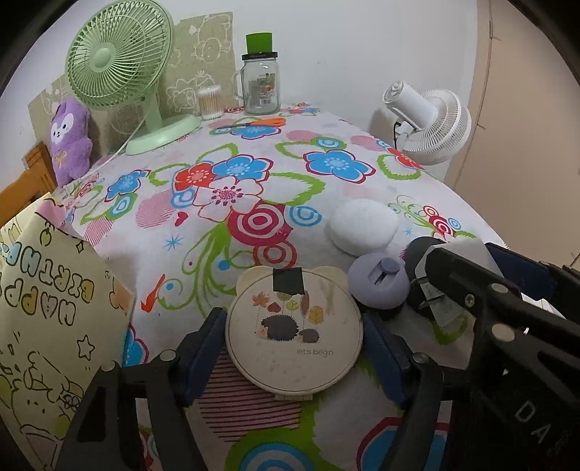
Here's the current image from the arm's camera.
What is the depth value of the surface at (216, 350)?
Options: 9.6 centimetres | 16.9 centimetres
9.6 centimetres
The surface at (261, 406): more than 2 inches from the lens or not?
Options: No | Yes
Yes
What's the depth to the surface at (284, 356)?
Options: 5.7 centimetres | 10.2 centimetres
10.2 centimetres
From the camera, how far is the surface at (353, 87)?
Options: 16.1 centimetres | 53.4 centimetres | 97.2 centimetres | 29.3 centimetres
53.4 centimetres
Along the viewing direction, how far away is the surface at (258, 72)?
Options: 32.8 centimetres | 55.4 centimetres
32.8 centimetres
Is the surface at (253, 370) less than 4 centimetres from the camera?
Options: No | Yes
No
